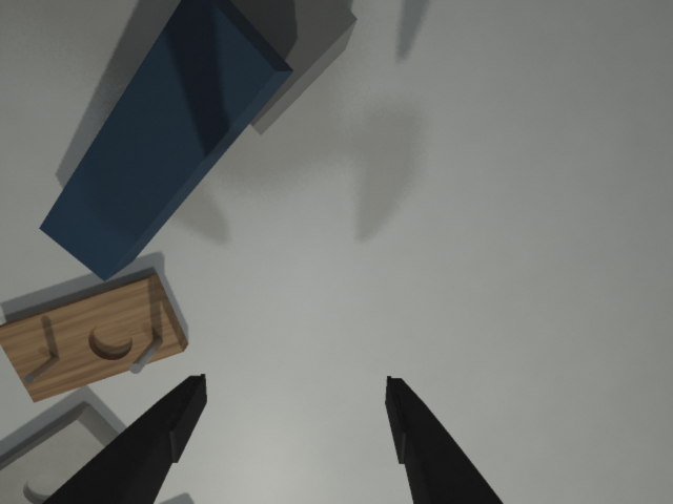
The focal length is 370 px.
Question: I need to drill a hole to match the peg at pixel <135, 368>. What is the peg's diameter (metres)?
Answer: 0.006

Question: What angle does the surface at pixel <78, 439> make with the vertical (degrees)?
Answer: 90

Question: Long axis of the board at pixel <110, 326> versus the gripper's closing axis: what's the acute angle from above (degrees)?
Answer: 19

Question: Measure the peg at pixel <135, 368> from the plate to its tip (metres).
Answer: 0.036

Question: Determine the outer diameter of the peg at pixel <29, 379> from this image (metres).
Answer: 0.005

